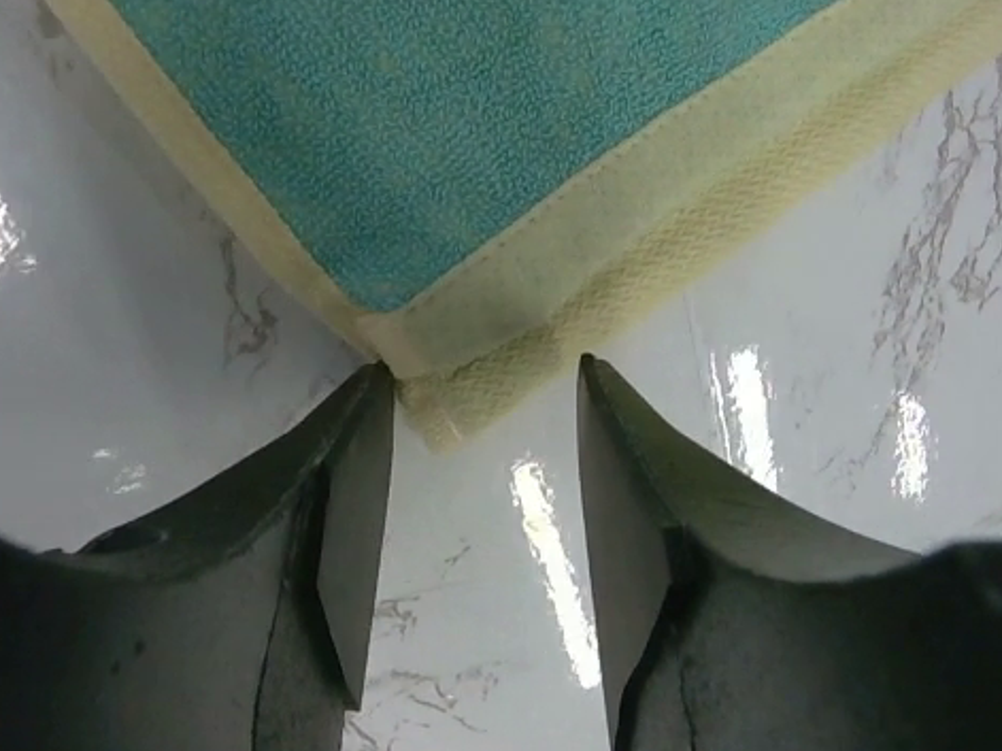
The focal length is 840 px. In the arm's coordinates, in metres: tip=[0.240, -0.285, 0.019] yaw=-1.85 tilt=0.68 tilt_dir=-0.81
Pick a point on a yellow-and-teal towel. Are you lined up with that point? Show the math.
Yellow-and-teal towel: at (494, 41)
Where the gripper would land if lowered vertically: (469, 371)
Offset right in the picture ~ 0.004 m
Offset up in the picture ~ 0.059 m
Picture right, in the arm's axes = (cos(yaw), sin(yaw)) = (cos(-1.85), sin(-1.85)) = (-0.276, -0.961)
Picture up, in the arm's axes = (-sin(yaw), cos(yaw)) = (0.961, -0.276)
Move = offset right * picture right + offset up * picture up = 0.004 * (-0.276, -0.961) + 0.059 * (0.961, -0.276) = (0.056, -0.020) m
Goal = tip + move = (0.240, -0.285) + (0.056, -0.020) = (0.296, -0.305) m
Distance to move = sqrt(0.056**2 + (-0.020)**2) = 0.059 m
Lined up (within 0.02 m)? 0.059 >= 0.02, so no
